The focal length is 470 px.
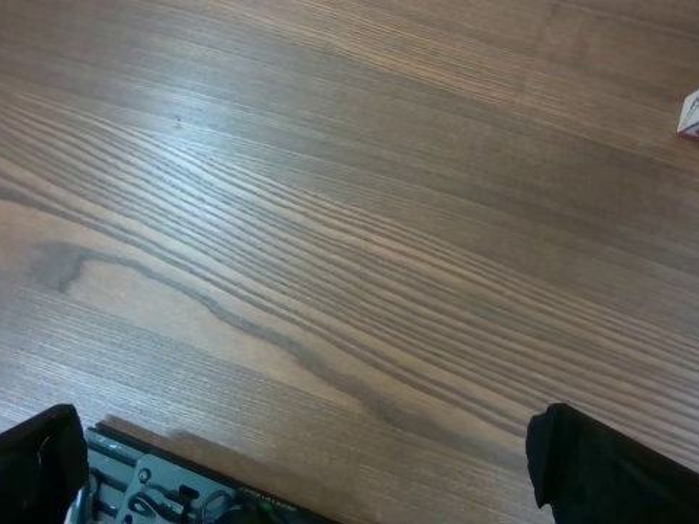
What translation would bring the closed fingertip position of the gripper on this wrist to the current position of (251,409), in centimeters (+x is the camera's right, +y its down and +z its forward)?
(-7.0, 8.3, 27.5)

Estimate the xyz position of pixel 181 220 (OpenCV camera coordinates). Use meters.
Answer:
(-0.141, -0.035, 0.385)

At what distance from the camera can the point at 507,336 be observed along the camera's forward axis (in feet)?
1.236

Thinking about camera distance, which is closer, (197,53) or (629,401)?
(629,401)

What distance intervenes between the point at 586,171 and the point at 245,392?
324mm

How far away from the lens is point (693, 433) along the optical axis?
0.371m

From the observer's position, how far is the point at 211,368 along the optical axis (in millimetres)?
372

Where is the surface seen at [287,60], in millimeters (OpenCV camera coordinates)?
(-53, -172, 400)

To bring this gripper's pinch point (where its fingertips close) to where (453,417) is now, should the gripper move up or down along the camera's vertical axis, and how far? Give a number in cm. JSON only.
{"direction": "down", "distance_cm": 8.6}

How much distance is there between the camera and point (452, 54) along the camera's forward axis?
401mm

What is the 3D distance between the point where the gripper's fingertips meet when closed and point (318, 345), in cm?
28.3

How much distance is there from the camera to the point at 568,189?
0.389 meters

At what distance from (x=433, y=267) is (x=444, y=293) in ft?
0.074

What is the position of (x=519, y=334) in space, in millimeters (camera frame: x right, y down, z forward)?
(131, 56, 377)

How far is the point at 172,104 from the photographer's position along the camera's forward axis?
1.296ft

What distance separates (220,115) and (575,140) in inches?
11.52

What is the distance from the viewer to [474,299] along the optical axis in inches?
14.94

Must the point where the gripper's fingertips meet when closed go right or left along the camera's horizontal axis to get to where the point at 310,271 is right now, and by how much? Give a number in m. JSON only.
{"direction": "left", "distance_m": 0.023}

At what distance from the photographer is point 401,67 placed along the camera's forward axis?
0.399 meters

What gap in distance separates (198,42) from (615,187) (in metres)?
0.366

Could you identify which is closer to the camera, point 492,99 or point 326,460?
point 326,460

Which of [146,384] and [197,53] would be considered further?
[197,53]

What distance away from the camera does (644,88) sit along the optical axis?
39.9 centimetres

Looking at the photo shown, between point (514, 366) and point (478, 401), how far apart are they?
0.128 ft

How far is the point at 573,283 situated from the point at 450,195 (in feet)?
0.382
